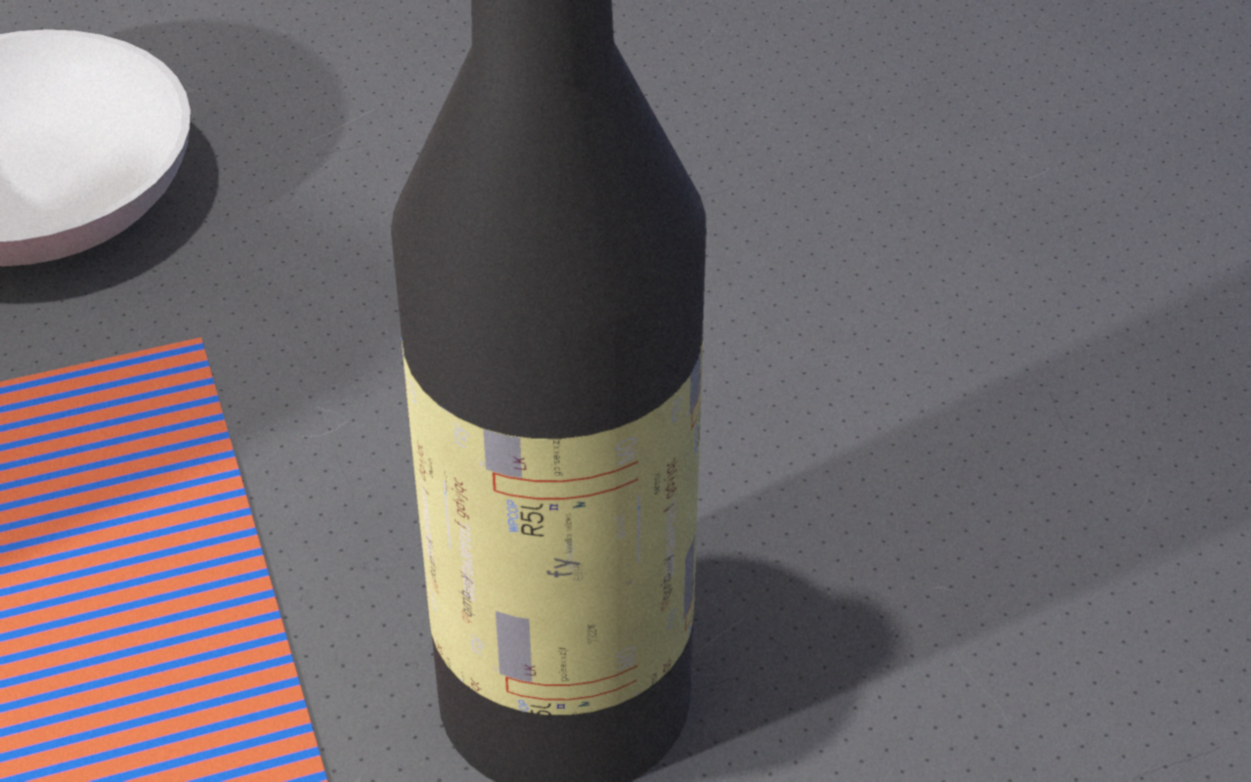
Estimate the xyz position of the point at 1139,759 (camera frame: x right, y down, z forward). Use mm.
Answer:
(151, 108, 639)

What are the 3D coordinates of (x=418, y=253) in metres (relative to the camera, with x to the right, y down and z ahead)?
(-0.048, -0.032, 0.507)

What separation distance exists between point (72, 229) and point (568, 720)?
10.85 inches

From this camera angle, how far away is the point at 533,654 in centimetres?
58.3

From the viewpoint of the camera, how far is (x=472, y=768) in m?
0.637

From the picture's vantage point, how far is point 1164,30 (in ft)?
2.932

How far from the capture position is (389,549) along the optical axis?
0.696 metres

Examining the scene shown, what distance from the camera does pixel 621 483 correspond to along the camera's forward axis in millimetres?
540

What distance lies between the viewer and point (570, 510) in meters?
0.542

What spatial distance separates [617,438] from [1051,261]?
0.314 meters

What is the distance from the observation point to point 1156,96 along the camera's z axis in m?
0.863

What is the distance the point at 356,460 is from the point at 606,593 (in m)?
0.179

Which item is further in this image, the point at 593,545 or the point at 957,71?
the point at 957,71

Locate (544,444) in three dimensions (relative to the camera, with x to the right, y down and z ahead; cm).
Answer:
(-1.9, 1.3, 52.4)

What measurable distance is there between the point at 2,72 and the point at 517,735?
379mm

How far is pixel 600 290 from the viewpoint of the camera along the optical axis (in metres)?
0.496

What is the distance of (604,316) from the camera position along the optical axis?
0.499 metres

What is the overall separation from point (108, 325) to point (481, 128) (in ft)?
1.062

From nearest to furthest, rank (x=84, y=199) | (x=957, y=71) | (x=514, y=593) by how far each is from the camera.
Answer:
(x=514, y=593)
(x=84, y=199)
(x=957, y=71)

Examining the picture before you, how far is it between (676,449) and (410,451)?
0.196 meters

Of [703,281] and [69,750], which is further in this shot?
[69,750]

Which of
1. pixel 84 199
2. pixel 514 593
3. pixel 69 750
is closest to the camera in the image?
pixel 514 593

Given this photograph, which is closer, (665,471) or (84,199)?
(665,471)
